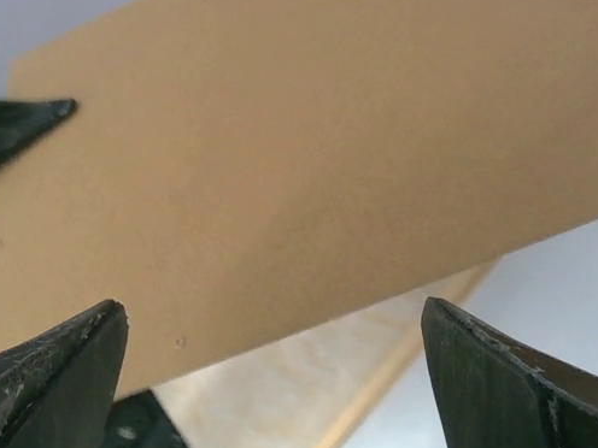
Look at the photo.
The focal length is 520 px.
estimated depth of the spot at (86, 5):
68.8 centimeters
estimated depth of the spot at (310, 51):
28.7 centimeters
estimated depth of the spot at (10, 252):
26.6 centimeters
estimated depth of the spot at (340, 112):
25.7 centimeters
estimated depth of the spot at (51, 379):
9.9 centimeters
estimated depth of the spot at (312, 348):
53.7 centimeters
